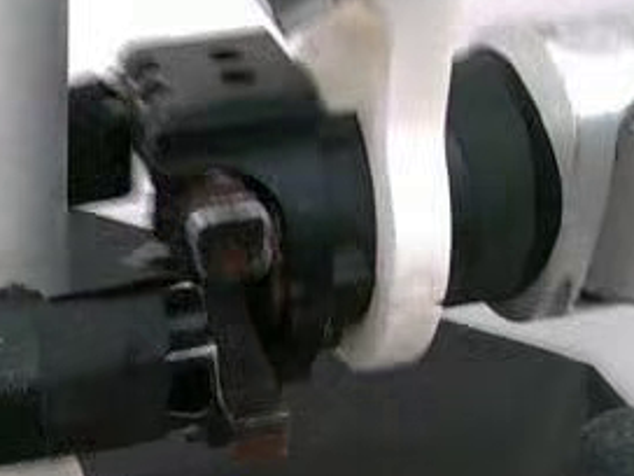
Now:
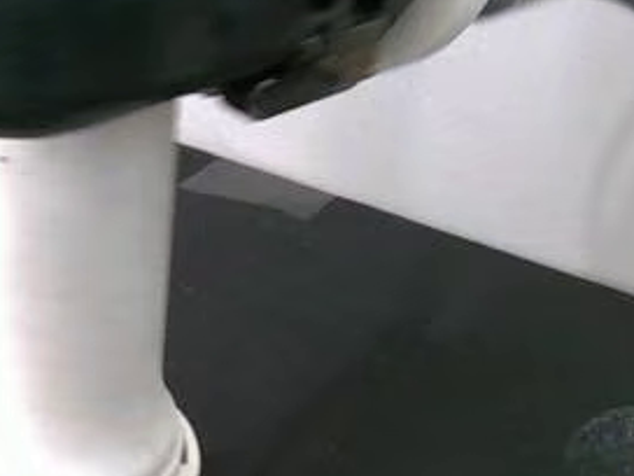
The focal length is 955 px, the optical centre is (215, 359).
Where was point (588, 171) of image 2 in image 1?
hidden
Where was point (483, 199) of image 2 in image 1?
hidden
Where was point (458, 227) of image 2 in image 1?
hidden
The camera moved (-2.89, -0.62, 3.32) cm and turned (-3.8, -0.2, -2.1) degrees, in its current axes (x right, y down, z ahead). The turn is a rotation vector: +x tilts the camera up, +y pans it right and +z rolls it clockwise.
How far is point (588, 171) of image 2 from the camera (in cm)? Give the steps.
Same point in image 1: hidden, so can't triangulate
Depth ≈ 39.4 cm
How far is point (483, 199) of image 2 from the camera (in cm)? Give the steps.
Same point in image 1: hidden, so can't triangulate
Depth ≈ 42.7 cm
